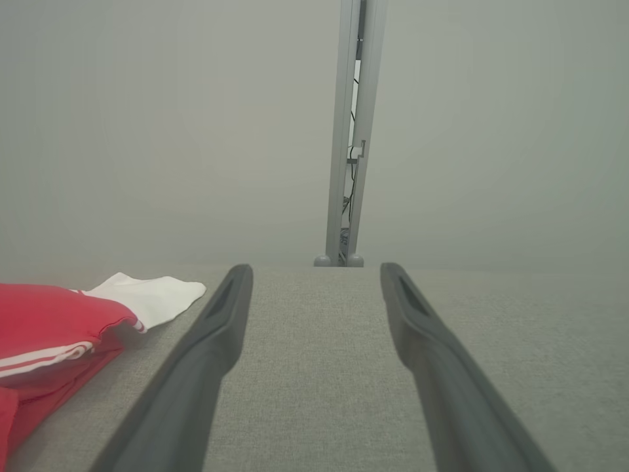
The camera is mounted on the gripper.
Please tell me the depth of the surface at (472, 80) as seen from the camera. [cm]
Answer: 57.3
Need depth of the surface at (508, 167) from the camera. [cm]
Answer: 64.1
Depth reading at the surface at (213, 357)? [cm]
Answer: 7.3
